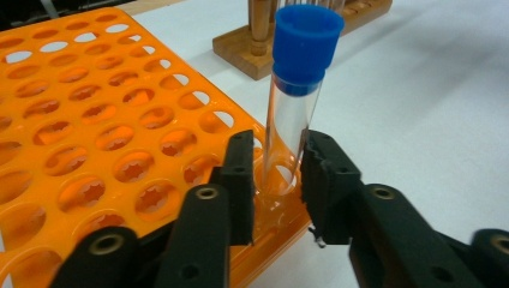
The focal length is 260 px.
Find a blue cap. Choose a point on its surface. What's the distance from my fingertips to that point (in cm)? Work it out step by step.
Where the fingertips would meet: at (276, 161), depth ≈ 11.4 cm
Blue cap: at (310, 25), depth ≈ 5.6 cm
Forward = object depth − fingertip depth = 5.6 − 11.4 = -5.8 cm
Right of the fingertips ≈ 0.2 cm
Down from the fingertips ≈ -3.3 cm
Straight-line distance = √(forward² + right² + down²) = √((-5.8)² + 0.2² + (-3.3)²) = 6.7 cm
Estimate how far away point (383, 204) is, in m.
0.065
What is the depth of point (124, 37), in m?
0.194
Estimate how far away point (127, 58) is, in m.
0.173
